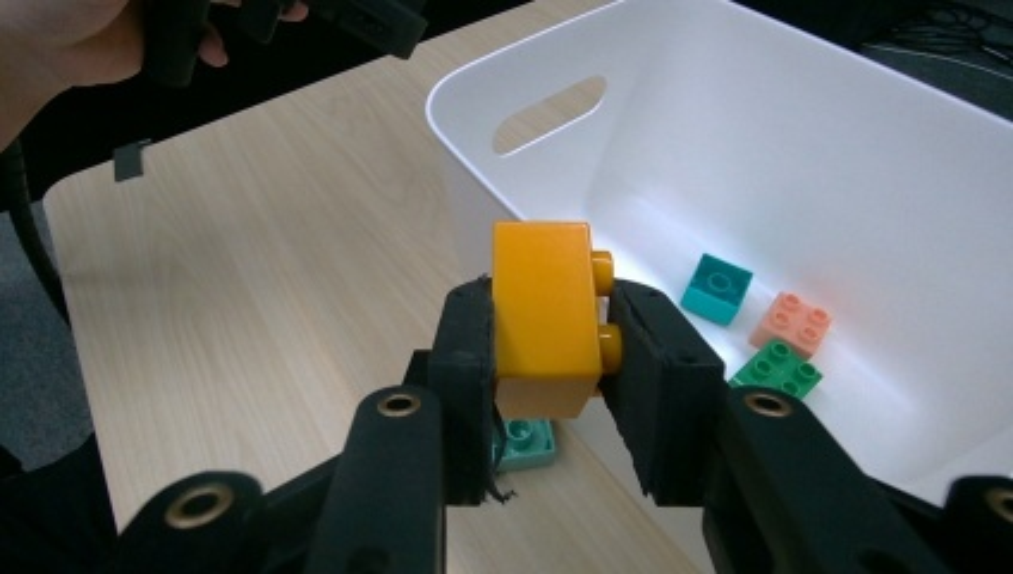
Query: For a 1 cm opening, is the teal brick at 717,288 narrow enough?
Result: no
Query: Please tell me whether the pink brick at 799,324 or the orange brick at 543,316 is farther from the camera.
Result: the pink brick
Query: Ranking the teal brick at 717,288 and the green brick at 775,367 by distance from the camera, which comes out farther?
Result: the teal brick
